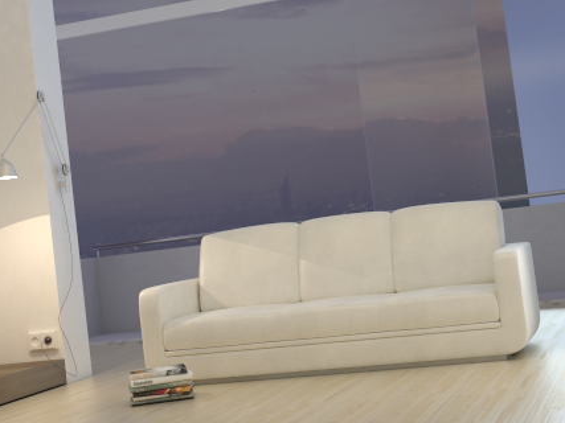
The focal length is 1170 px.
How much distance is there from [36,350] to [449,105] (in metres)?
3.83

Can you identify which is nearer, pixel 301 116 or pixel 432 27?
pixel 432 27

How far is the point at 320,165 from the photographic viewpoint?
15285mm

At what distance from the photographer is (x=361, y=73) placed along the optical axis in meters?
9.57

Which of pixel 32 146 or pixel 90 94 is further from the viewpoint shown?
pixel 90 94

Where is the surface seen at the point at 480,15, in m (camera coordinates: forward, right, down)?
(9.26, 1.58, -1.56)

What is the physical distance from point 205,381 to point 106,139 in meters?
7.98

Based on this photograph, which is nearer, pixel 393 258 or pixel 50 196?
pixel 393 258

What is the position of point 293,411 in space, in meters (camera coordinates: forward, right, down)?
(5.25, 0.05, 0.89)

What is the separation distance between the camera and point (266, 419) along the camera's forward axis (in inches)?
202

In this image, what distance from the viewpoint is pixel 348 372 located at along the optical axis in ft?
21.0

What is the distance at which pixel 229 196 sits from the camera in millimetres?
14781

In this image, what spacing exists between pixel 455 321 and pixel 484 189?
10.7ft

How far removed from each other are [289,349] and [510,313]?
122cm

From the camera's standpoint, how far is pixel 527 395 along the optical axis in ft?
16.2

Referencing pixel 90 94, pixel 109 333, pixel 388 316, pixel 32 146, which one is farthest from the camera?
pixel 90 94

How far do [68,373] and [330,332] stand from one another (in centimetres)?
199

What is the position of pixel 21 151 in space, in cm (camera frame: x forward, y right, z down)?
(759, -169, -39)

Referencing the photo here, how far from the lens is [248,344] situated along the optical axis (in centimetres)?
655

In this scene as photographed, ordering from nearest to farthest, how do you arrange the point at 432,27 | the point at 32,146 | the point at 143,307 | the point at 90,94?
the point at 143,307, the point at 32,146, the point at 432,27, the point at 90,94

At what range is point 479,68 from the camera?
928 cm

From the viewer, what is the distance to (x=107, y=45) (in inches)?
563

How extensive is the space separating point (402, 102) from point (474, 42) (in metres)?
0.74
